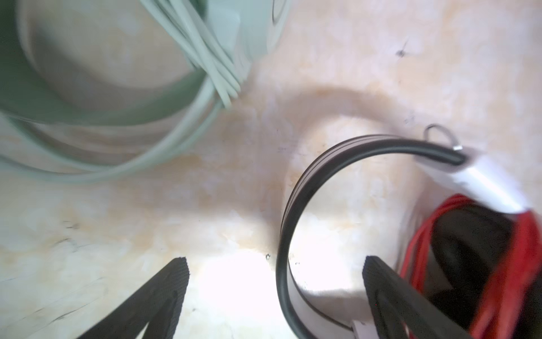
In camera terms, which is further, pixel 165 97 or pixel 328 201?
pixel 328 201

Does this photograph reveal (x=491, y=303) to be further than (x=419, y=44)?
No

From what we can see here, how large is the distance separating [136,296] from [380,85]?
208mm

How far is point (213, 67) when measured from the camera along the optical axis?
0.086m

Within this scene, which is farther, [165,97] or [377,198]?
[377,198]

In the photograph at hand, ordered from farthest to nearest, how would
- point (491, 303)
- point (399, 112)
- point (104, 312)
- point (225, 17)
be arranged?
point (399, 112) → point (104, 312) → point (491, 303) → point (225, 17)

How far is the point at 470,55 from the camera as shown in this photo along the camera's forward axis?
18.8 cm

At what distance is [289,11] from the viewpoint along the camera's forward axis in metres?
0.158

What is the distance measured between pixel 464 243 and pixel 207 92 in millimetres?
195

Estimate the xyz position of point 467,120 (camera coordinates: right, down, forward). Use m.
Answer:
(0.191, -0.037, 0.186)

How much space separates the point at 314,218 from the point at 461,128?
168mm

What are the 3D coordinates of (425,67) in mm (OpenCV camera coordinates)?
(143, -83, 179)

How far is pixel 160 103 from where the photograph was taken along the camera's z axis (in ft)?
0.461

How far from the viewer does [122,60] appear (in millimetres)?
137

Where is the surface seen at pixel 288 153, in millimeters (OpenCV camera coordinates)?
(12, -6, 157)

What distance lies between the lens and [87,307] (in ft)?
0.438

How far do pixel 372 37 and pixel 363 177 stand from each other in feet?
0.386

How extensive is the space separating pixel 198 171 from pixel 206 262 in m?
0.066

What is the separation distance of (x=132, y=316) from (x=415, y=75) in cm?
24.4

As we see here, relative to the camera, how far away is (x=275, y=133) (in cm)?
15.5

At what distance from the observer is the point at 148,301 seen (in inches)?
2.66

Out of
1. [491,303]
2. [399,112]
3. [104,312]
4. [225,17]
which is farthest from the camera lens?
[399,112]

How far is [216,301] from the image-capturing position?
0.482ft
